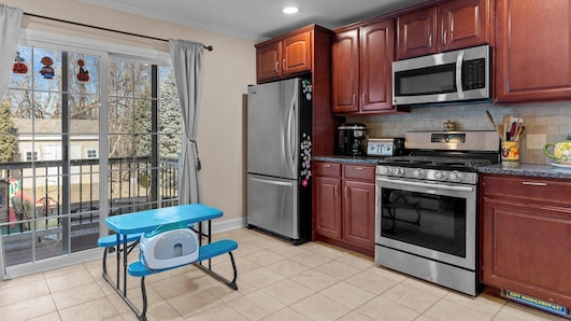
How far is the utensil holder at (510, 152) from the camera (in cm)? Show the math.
Opposite edges: (510, 140), (510, 163)
Actual size ≈ 18.2 cm
Size in the image = 163 - 140 = 23 px
Focal length ≈ 330 px
Depth = focal length · actual size / size in the image = 330 · 18.2 / 23 = 261.1 cm
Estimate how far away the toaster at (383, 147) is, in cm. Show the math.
Opposite edges: (366, 148), (404, 147)
Actual size ≈ 40.1 cm
Size in the image = √((404 - 366)² + (148 - 147)²) = 38 px
Depth = focal length · actual size / size in the image = 330 · 40.1 / 38 = 348.2 cm
